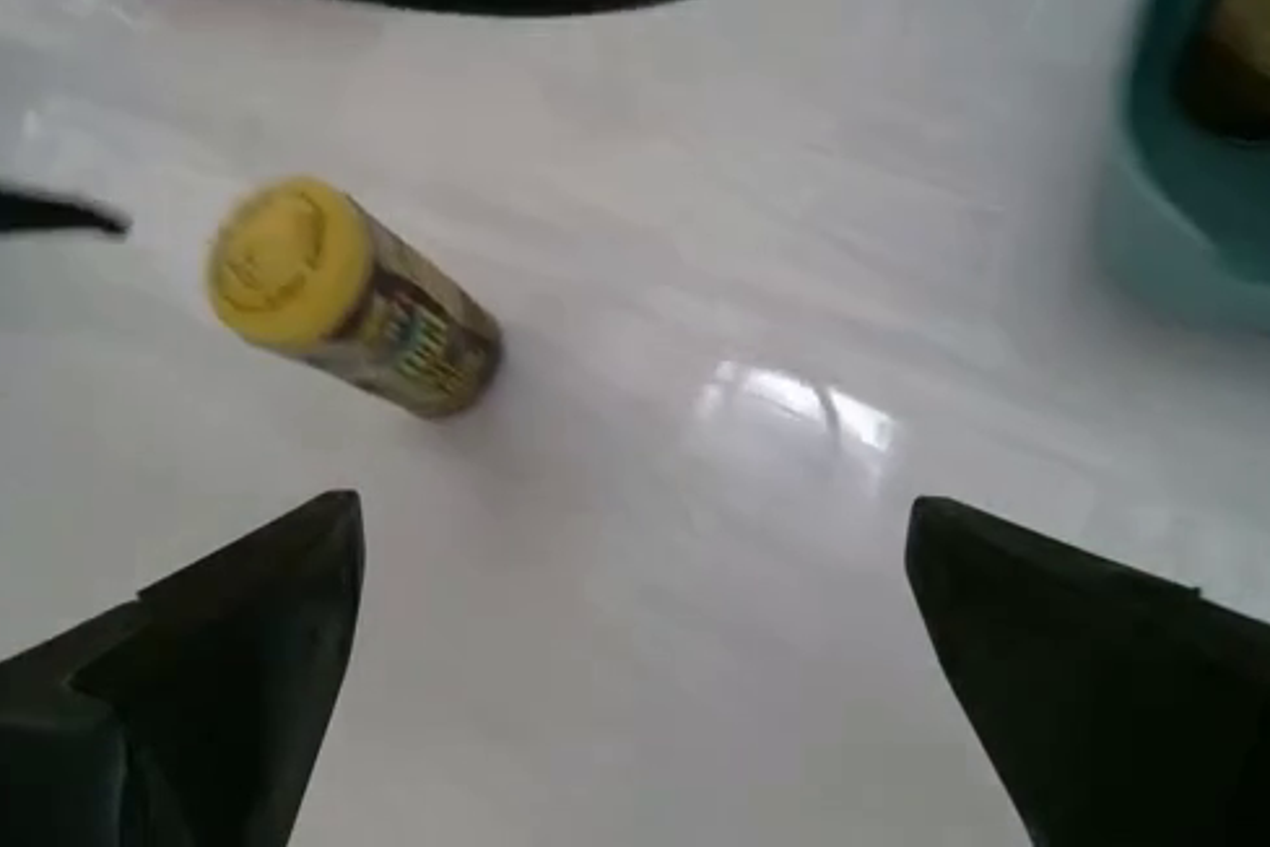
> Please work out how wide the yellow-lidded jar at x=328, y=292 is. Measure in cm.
Around 4 centimeters.
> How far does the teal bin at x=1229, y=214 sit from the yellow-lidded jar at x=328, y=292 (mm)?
Around 268 millimeters.
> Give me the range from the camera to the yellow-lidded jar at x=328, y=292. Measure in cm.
Around 23 centimeters.
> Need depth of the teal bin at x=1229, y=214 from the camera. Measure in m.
Around 0.25 meters.
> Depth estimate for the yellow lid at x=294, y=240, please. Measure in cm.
Around 23 centimeters.
